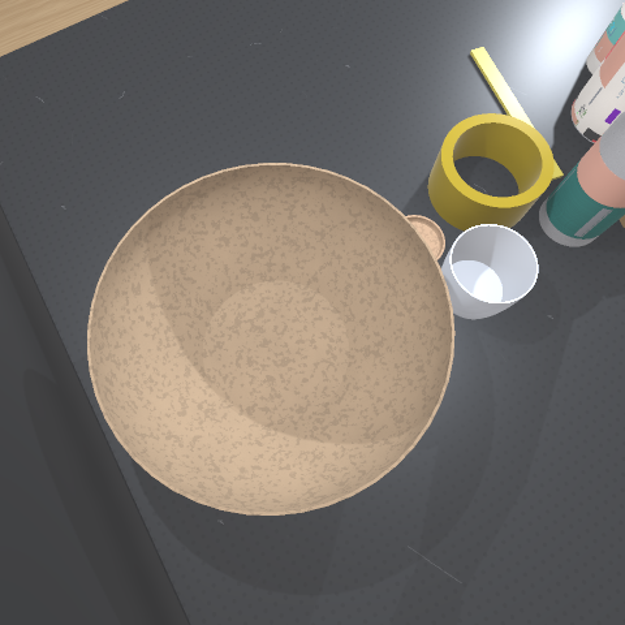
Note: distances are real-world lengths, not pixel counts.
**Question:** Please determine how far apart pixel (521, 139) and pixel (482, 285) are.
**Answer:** 136 mm

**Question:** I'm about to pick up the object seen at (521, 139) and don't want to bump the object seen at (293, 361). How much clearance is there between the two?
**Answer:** 79 mm

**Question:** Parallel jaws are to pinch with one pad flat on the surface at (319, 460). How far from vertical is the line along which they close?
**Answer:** 46 deg

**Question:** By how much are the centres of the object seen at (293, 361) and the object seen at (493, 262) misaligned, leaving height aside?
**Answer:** 181 mm

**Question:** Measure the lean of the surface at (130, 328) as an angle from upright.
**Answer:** 36 deg

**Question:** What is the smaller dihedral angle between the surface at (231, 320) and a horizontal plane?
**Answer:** 0 deg

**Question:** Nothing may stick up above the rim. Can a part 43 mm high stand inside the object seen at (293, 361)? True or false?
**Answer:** True

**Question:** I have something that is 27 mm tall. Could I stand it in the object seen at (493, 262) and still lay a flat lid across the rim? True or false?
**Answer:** True

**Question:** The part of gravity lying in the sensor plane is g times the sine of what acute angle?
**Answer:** 19 deg

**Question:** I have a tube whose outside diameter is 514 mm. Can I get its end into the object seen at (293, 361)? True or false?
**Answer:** False

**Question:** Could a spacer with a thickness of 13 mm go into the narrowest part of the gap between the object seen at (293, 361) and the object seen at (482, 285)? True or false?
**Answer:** True

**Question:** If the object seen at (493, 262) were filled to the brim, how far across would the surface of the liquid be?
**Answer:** 65 mm

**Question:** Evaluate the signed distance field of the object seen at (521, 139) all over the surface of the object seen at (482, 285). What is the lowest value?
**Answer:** 22 mm

